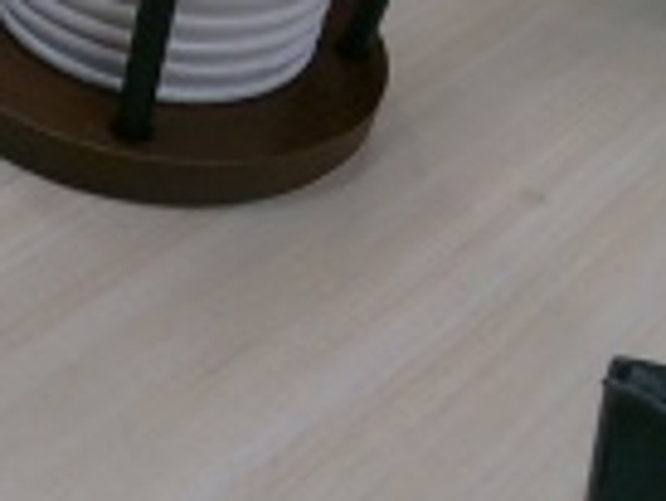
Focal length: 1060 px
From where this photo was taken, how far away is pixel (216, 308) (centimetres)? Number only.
19.0
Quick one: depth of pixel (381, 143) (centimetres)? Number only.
24.8
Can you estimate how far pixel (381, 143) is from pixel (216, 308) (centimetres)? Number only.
7.3
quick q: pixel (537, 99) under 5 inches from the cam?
no
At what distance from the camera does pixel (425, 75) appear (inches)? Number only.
10.9
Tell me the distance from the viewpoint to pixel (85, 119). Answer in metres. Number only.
0.201
